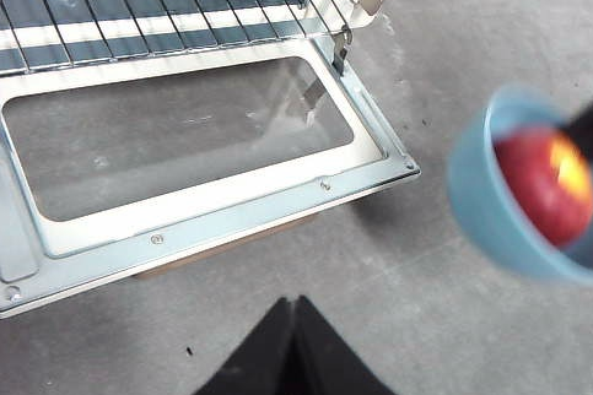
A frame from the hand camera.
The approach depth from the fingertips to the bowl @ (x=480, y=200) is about 19.8 cm.
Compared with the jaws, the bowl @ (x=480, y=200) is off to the right.
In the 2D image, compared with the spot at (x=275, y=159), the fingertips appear lower.
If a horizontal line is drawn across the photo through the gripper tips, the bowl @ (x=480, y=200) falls above it.
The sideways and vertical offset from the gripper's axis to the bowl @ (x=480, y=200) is 10.9 cm to the right and 5.7 cm down.
